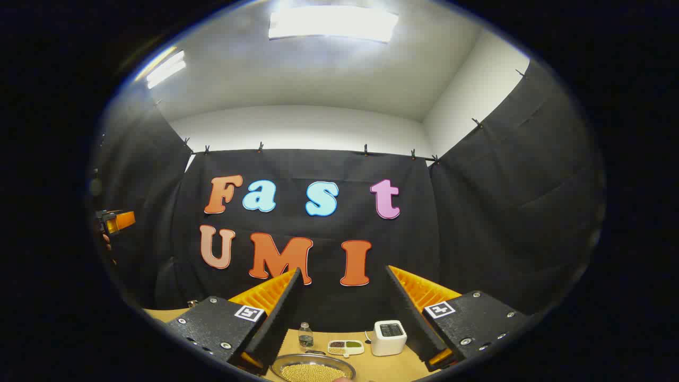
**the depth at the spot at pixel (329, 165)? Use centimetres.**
The z-distance from the camera to the spot at pixel (329, 165) is 93.2 cm.

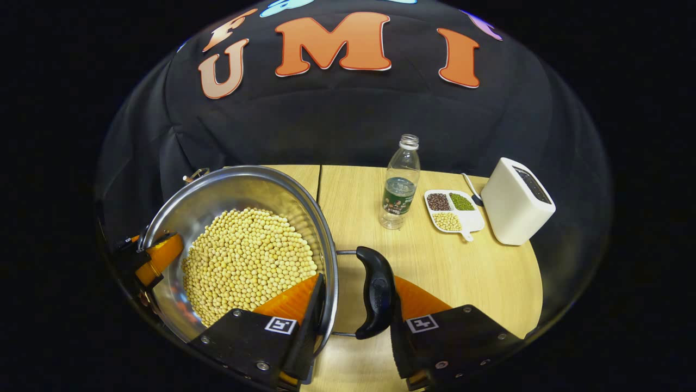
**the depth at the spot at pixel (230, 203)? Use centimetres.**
The z-distance from the camera to the spot at pixel (230, 203) is 20.8 cm.

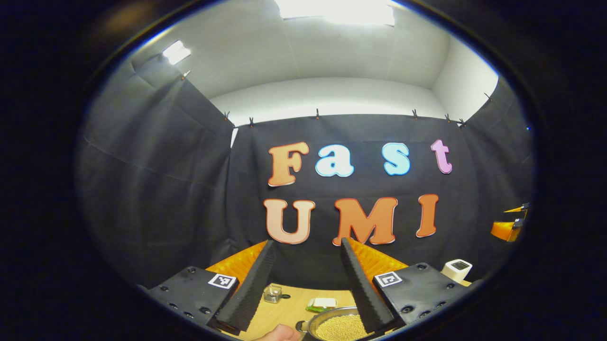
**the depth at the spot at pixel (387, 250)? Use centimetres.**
The z-distance from the camera to the spot at pixel (387, 250) is 47.3 cm.

